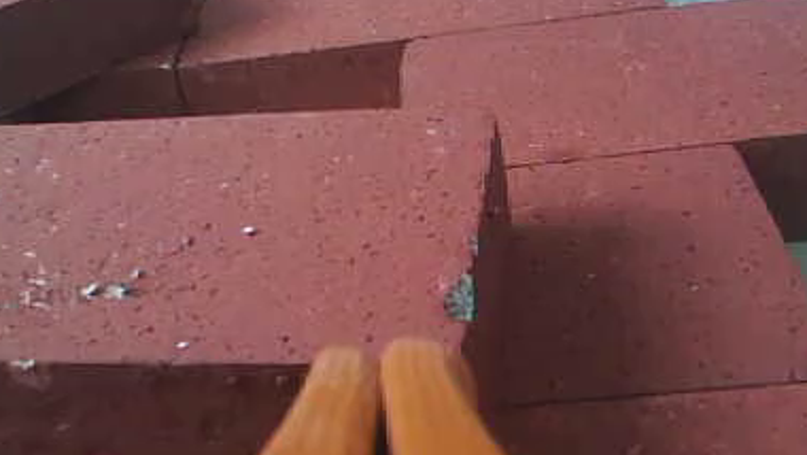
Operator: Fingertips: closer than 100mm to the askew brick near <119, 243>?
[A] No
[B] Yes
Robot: A
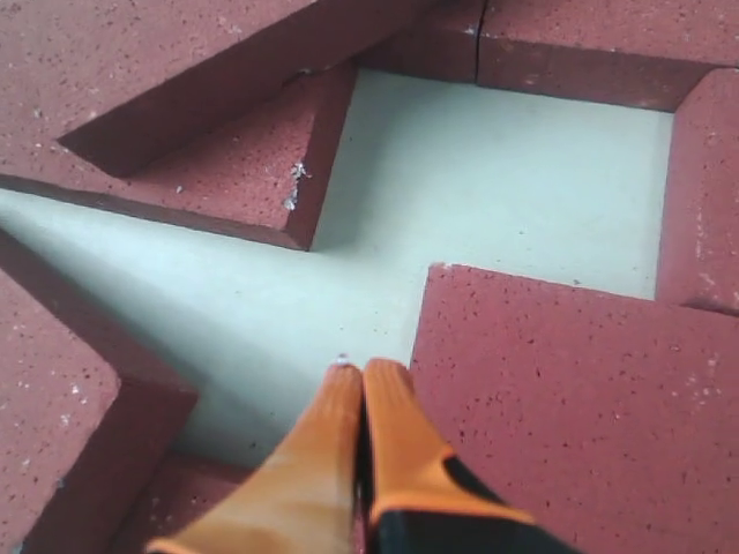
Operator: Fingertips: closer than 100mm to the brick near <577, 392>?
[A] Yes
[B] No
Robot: B
